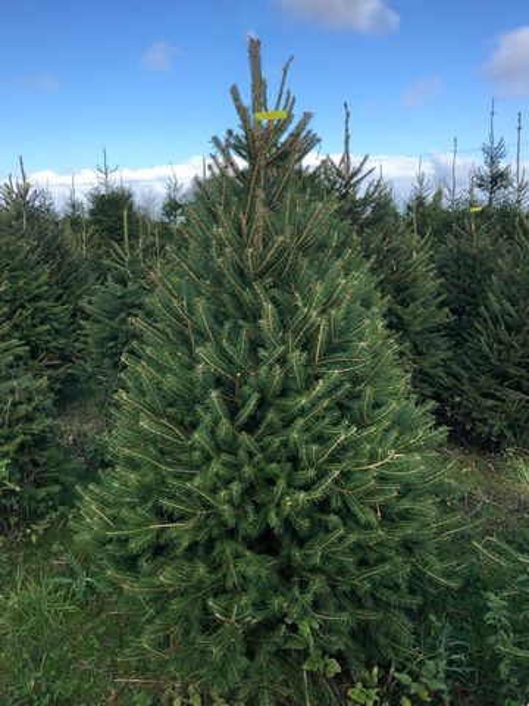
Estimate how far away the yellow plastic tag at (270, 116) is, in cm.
295.8
